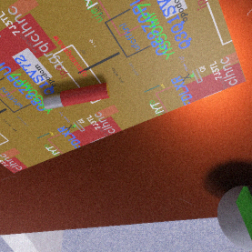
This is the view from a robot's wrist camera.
What distance is there between pixel (130, 75) and the ball located at (236, 222)? (Unit: meters) Just the number. Answer: 0.167
Of the book located at (75, 31) and the ball located at (236, 222), which one is farther from the camera? Answer: ball
Need depth of the battery located at (76, 95) from the camera. (Unit: meters) Just the number. Answer: 0.190
Taking pixel (82, 126) as the reference, how far behind it is pixel (104, 250) in depth? (Unit: meters) Just the number. Answer: 2.350
Which is farther out, pixel (100, 247) or pixel (86, 174)? Answer: pixel (100, 247)
Need depth of pixel (67, 63) from the camera. (Unit: meters) Just the number. Answer: 0.182
Please report the distance between the lens and pixel (130, 75). (Unit: meters) Just the number. Answer: 0.193
